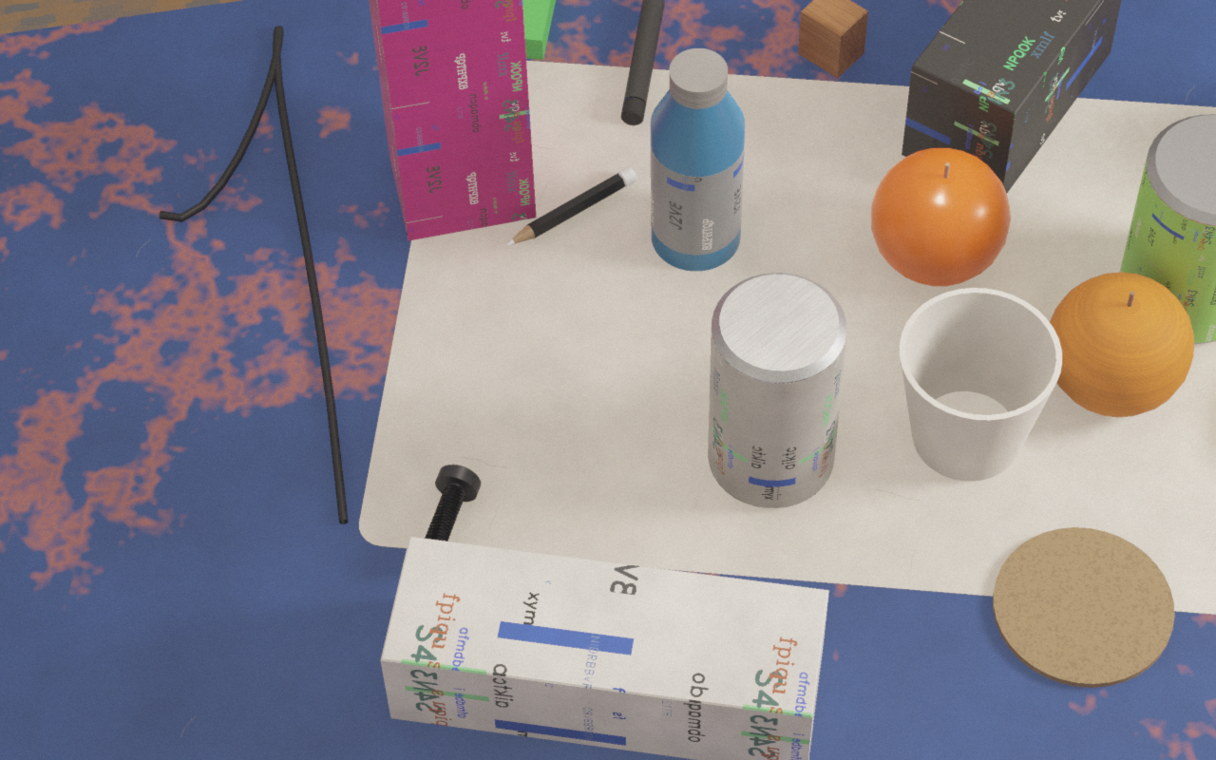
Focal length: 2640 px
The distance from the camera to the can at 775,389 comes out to 4.2 ft.
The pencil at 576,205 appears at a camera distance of 4.8 ft.
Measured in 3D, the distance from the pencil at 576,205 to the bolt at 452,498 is 0.7 ft.
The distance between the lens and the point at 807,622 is 4.1 ft.
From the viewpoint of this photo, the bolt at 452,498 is 4.4 ft away.
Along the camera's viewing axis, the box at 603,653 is 4.1 ft out.
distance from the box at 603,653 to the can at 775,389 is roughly 0.5 ft
